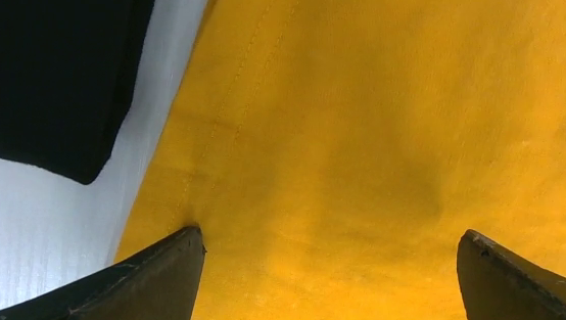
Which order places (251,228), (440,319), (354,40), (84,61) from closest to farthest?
(84,61) < (354,40) < (251,228) < (440,319)

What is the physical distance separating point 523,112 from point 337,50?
68 mm

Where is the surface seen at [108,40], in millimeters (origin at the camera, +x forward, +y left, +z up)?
(110, 41, 28)

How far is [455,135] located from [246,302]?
97 millimetres

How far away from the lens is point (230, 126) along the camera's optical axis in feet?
0.458

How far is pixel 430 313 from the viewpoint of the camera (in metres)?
0.175

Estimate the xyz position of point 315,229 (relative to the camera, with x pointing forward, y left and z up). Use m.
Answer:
(0.156, -0.012, -0.025)

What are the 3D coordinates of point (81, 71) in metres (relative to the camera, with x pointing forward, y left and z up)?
(0.112, 0.048, 0.021)

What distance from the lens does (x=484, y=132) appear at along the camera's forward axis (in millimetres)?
145

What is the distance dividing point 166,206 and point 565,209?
0.484 ft

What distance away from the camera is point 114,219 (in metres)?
0.150

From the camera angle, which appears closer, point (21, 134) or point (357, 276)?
point (21, 134)

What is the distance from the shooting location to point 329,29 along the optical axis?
130 millimetres

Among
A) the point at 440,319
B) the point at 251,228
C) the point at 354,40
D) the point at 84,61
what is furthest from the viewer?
the point at 440,319

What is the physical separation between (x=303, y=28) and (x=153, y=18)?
4.1cm

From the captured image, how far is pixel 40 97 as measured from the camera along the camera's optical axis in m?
0.114

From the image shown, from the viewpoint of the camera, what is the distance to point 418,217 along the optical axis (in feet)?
0.514

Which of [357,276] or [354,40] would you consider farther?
[357,276]

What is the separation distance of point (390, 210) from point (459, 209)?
26 mm

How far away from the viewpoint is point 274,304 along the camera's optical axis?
6.60 inches

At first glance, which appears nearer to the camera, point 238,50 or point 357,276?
point 238,50

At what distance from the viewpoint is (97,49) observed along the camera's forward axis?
111mm

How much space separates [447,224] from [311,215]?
0.052 metres
